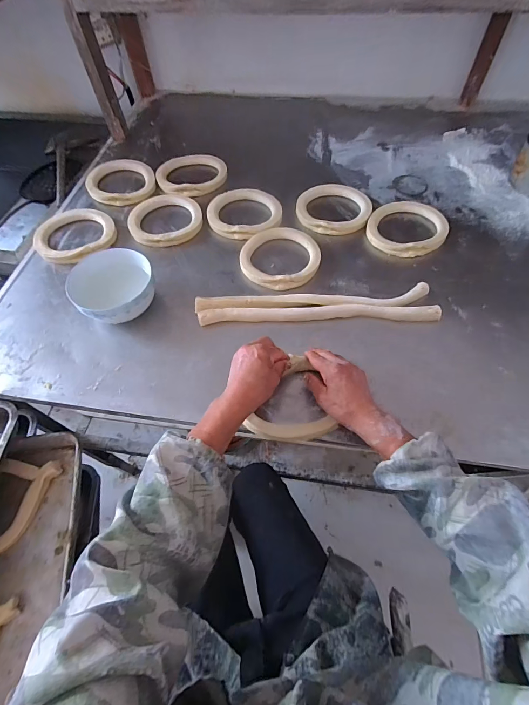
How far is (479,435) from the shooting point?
0.515 meters

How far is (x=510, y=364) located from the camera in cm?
57.3

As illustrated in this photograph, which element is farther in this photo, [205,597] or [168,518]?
[205,597]

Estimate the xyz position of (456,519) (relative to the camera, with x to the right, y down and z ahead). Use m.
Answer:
(0.206, 0.180, 0.368)

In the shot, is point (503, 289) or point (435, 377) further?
point (503, 289)

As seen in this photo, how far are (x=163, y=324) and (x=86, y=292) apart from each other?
14.6cm

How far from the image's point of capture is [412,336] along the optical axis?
0.616 meters

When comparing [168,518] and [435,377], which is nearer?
[168,518]

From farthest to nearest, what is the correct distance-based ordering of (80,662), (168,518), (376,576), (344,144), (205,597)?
(376,576)
(344,144)
(205,597)
(168,518)
(80,662)

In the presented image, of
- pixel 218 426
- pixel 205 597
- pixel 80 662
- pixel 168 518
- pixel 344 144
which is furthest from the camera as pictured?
pixel 344 144

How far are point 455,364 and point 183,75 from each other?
126.9 centimetres

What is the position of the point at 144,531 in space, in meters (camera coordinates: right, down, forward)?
(-0.119, 0.178, 0.340)

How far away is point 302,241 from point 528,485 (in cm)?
99.2

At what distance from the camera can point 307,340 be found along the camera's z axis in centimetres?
59.5

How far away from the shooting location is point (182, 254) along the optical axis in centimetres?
75.9

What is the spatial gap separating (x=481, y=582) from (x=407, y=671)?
0.384ft

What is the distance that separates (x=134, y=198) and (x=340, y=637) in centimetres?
98.5

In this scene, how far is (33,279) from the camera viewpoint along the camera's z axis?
73.4 centimetres

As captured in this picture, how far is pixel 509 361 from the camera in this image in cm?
57.7

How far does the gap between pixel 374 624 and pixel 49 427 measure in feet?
2.808

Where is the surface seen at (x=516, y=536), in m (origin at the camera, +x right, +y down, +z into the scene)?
(0.248, 0.180, 0.336)

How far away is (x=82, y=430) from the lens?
93.5 centimetres

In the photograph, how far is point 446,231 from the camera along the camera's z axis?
0.722m
